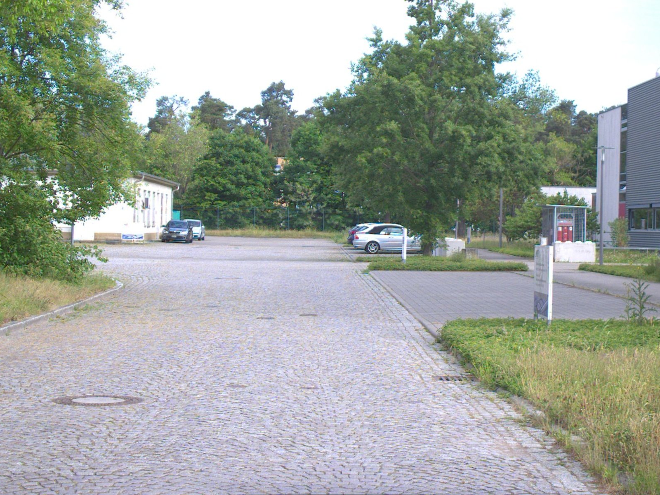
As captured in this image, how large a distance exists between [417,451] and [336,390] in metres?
4.07

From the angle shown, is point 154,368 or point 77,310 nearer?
point 154,368

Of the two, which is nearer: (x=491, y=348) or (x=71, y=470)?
(x=71, y=470)

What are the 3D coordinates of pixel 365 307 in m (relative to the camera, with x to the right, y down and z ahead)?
(0.68, 1.14, 27.08)

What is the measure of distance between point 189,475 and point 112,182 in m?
19.7

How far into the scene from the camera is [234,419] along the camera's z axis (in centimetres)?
1138

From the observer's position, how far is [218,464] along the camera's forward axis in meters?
9.14

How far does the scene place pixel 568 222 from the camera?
58.2m

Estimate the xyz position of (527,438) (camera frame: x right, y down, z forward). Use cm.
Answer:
(149, 143, 1071)

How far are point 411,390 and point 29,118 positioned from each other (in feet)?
57.5

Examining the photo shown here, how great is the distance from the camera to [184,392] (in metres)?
13.3

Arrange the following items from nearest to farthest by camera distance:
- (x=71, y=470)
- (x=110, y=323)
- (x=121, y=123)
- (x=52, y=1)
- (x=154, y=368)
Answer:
(x=71, y=470), (x=154, y=368), (x=52, y=1), (x=110, y=323), (x=121, y=123)

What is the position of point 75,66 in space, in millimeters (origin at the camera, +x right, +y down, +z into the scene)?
(-4921, -3485, 27366)

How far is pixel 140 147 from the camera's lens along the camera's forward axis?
28614 mm

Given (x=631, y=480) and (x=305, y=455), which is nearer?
(x=631, y=480)

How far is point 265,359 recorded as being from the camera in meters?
16.7

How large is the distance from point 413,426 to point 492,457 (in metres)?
1.46

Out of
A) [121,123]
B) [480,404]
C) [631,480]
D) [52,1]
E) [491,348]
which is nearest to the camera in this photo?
[631,480]

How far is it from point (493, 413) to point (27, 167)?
16499 millimetres

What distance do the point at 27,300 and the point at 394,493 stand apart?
620 inches

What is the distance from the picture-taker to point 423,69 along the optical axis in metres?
55.6

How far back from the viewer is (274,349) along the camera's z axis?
18.0 metres

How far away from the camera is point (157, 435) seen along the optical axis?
10464mm
